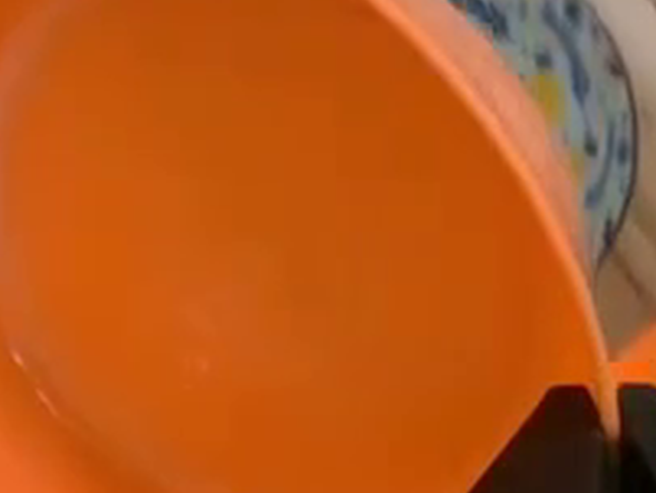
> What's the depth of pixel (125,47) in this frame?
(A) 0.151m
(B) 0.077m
A
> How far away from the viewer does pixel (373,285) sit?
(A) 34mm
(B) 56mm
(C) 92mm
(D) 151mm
D
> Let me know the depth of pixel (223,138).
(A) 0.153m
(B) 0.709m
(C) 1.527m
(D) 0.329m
A
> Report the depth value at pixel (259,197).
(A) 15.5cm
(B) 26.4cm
A
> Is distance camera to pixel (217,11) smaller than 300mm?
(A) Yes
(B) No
A
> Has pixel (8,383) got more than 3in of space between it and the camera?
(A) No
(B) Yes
B
